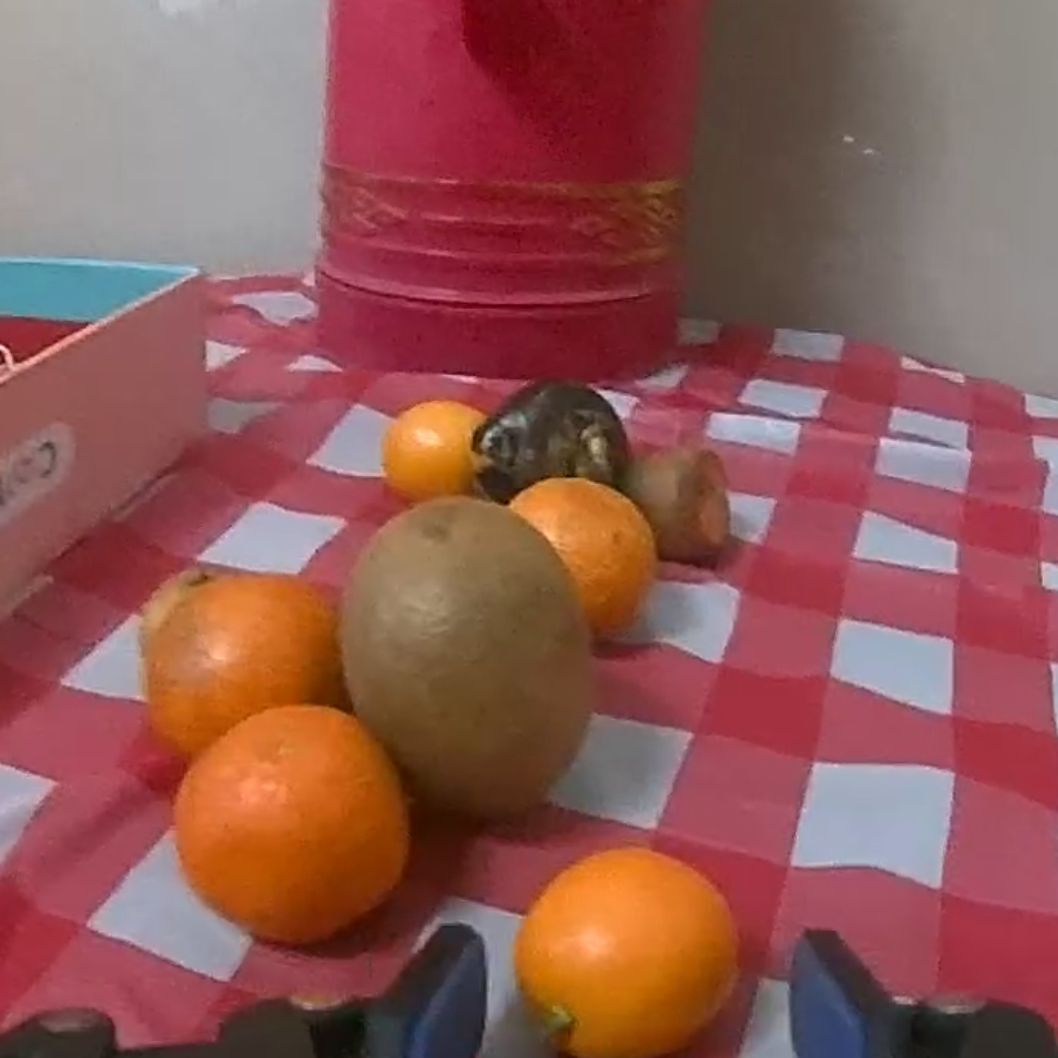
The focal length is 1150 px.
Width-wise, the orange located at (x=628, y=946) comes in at 3.2 centimeters.
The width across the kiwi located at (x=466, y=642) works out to 4.2 centimeters.
